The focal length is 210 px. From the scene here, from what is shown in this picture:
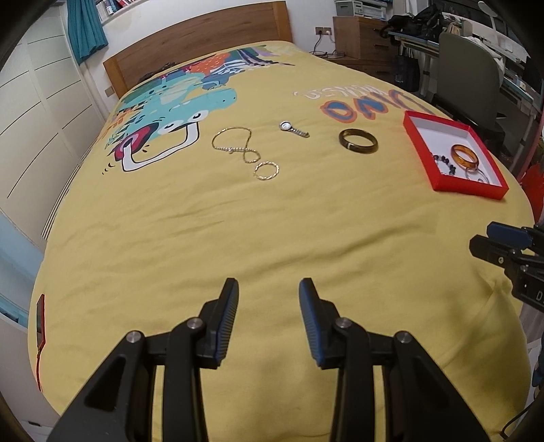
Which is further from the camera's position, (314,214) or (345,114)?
(345,114)

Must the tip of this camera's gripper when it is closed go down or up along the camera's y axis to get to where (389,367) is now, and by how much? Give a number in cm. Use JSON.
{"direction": "down", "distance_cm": 1.9}

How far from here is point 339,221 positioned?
0.251 m

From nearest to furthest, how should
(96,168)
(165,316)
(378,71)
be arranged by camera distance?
(165,316) → (96,168) → (378,71)

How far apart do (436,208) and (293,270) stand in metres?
0.231

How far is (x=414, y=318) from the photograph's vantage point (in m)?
0.165

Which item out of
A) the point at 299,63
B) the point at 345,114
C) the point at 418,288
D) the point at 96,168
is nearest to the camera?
the point at 418,288

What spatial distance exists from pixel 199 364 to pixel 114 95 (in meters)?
2.142

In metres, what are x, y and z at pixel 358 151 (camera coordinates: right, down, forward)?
(0.152, -0.134, 0.318)

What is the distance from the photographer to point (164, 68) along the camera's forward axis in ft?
3.711

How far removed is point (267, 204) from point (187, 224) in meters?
0.122

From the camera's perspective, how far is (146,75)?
1.114 metres

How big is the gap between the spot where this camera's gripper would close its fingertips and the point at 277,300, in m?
0.093

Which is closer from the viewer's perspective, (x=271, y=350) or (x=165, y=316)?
(x=271, y=350)

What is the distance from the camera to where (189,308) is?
0.740ft

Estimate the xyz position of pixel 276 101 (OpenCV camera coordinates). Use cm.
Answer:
(1.9, -33.9, 48.0)

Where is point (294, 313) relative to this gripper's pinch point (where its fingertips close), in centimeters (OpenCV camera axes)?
(2.6, 5.2, 7.2)

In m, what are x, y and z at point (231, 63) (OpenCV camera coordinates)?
(-0.235, -1.007, 0.960)

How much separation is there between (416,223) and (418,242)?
31 mm

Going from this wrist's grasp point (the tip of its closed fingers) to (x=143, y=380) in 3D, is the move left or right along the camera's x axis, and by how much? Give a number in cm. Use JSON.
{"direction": "left", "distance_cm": 4.5}

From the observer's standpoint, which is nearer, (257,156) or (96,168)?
(257,156)

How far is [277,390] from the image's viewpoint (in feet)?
0.523

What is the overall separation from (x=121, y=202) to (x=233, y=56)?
121.9 cm

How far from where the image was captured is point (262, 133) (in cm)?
38.8

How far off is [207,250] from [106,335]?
0.213 m

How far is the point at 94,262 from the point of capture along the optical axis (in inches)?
11.37

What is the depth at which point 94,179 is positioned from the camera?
48.5cm
